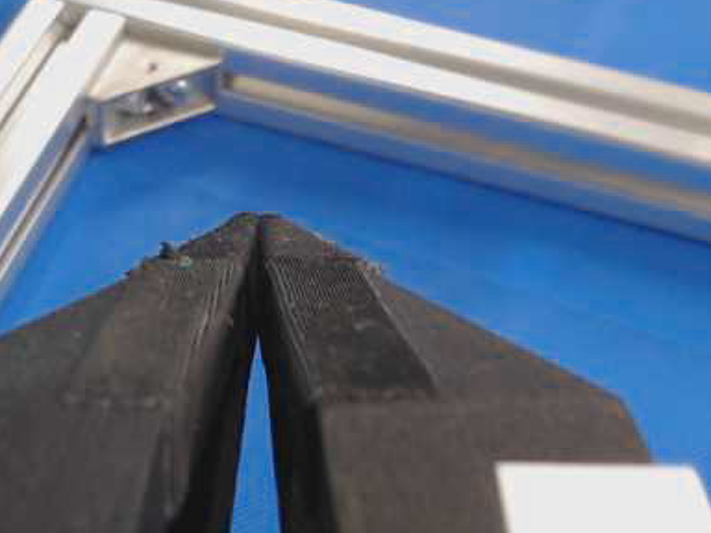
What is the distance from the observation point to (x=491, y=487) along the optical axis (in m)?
0.072

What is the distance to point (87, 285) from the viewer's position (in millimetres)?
292

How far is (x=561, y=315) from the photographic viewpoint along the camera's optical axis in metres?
0.311

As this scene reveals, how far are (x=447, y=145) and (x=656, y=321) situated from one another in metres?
0.072

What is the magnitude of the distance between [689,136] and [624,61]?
0.228 feet

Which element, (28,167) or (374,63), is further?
(374,63)

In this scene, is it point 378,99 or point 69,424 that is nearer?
point 69,424

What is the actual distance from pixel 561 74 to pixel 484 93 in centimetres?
2.4

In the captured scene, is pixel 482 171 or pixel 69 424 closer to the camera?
pixel 69 424

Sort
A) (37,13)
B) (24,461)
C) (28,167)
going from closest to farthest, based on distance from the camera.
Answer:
(24,461)
(28,167)
(37,13)

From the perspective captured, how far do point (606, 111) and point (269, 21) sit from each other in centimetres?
9.7

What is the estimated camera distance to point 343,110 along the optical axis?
1.088 ft

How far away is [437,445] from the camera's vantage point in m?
0.076

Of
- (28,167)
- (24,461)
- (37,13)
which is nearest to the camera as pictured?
(24,461)

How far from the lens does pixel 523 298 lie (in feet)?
1.026

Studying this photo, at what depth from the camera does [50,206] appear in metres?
0.300

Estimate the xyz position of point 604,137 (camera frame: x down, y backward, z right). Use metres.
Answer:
(-0.034, -0.318, 0.066)

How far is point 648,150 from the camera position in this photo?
1.038ft

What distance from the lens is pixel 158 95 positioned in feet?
1.045

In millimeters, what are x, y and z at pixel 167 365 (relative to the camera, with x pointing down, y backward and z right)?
(8, -89, -14)

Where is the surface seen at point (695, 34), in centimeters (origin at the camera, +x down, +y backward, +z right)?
(-7.7, -39.8, 11.2)

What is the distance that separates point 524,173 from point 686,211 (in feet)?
0.142

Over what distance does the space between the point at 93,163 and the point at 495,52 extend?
11.7 centimetres
